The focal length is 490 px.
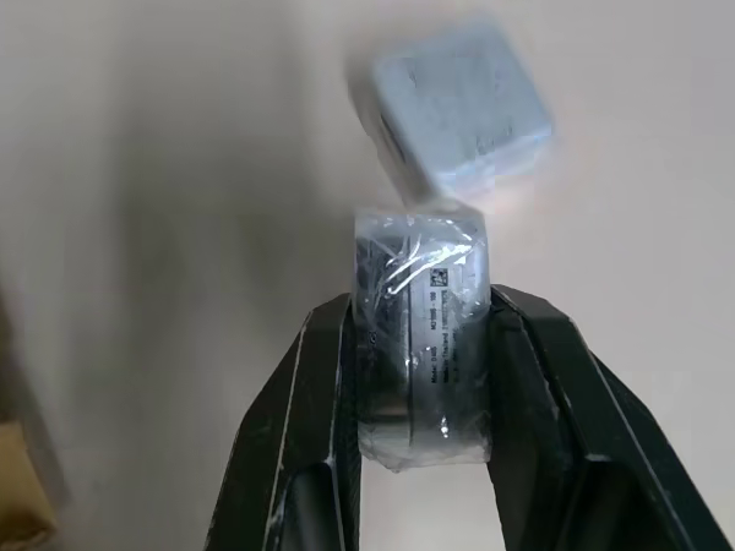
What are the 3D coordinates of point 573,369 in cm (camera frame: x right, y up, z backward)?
(2.8, -1.2, -6.4)

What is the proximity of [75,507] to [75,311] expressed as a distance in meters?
0.049

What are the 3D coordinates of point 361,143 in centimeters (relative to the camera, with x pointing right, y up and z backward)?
(-0.2, 4.3, -15.6)

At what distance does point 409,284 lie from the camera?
0.082m

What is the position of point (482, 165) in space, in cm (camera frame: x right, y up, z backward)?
(3.2, 3.1, -13.5)

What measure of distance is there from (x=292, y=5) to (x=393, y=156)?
0.229 ft

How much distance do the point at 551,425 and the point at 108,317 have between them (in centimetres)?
11.7

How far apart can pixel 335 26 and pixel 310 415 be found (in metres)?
0.150

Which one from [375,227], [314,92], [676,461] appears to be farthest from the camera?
[314,92]

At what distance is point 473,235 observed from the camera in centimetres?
8.4

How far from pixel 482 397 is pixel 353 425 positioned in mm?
22

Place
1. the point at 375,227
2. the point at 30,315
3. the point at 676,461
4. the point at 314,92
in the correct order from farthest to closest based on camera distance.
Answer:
the point at 314,92 → the point at 30,315 → the point at 375,227 → the point at 676,461

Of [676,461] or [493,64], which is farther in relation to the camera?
[493,64]

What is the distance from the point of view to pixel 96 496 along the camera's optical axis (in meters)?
0.117

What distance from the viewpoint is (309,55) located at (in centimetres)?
16.4

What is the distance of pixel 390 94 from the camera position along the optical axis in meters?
0.138

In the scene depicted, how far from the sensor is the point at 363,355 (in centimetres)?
8.3

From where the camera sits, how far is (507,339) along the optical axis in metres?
0.073

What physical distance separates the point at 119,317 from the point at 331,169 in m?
0.075

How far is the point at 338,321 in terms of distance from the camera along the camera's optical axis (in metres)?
0.079

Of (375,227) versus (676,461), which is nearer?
(676,461)

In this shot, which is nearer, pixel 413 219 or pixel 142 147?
pixel 413 219

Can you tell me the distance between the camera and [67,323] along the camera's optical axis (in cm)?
13.0
